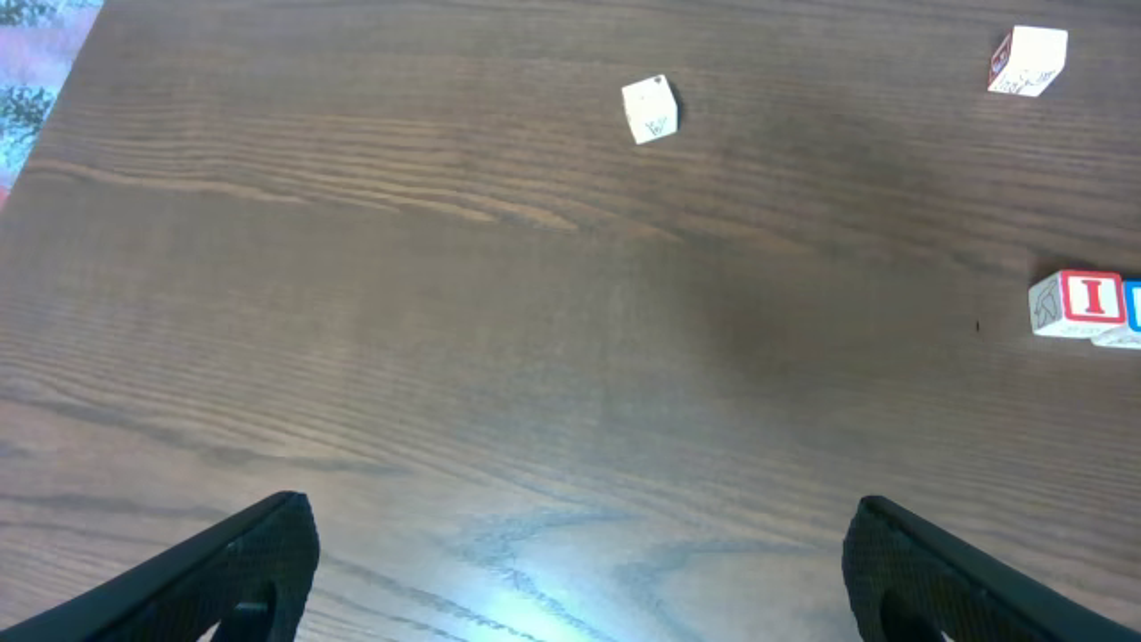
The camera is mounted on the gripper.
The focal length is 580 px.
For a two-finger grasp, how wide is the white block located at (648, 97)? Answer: 1.3 inches
